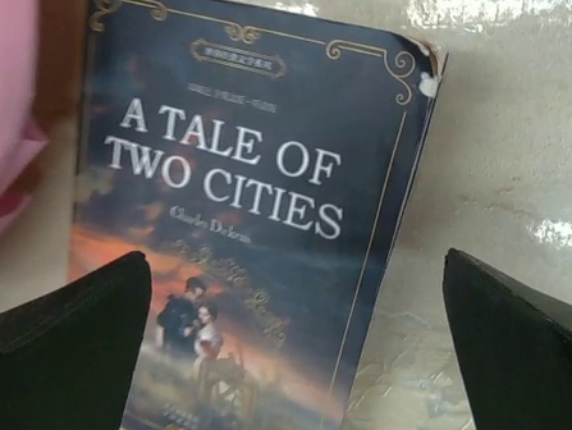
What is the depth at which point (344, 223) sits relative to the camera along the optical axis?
0.627ft

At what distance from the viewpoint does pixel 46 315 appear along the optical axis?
0.096m

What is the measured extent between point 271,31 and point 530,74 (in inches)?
3.74

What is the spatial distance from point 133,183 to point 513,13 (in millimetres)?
165

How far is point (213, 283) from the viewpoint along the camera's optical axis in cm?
22.0

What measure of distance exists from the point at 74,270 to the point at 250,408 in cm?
10.6

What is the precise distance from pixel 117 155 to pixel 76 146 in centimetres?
2.2

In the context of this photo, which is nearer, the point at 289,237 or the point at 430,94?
the point at 430,94

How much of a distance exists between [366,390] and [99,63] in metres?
0.187

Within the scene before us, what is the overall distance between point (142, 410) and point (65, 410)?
176 millimetres

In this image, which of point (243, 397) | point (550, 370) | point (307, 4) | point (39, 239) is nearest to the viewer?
point (550, 370)

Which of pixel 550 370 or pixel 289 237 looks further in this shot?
pixel 289 237

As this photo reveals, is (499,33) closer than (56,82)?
Yes

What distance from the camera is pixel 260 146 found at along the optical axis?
195 millimetres

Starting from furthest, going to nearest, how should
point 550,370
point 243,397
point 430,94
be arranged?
point 243,397, point 430,94, point 550,370

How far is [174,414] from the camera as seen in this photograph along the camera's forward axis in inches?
9.85

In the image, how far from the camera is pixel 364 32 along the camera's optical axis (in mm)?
172

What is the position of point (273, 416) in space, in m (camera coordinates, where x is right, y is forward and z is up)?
(-0.006, 0.228, -0.090)

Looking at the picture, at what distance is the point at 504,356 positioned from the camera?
103 millimetres

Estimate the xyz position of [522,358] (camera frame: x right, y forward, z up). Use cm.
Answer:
(4.5, 9.5, -2.7)

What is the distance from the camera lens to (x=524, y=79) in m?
0.178

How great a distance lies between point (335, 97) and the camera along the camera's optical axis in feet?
0.591

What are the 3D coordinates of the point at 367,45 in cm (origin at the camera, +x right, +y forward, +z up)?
(2.8, 17.2, 5.9)
